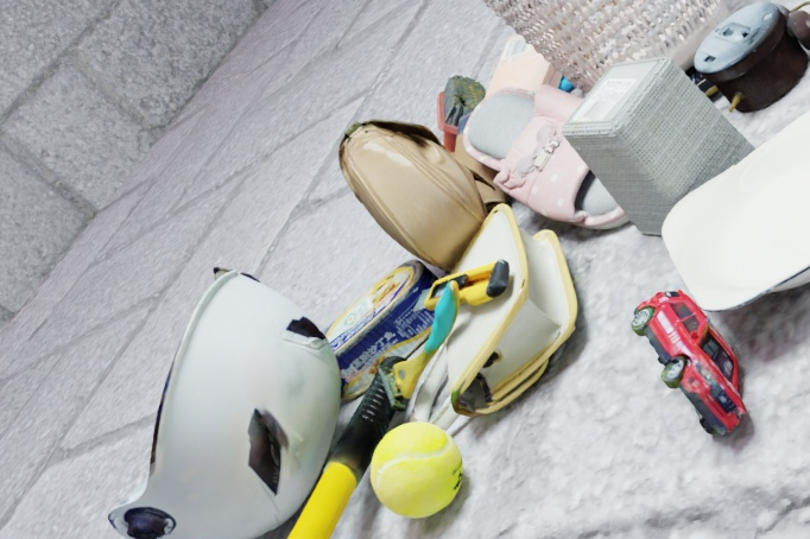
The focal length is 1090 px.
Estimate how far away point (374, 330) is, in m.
0.992
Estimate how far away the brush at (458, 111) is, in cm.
130.6
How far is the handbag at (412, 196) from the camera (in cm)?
100.1
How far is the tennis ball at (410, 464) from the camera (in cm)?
77.4
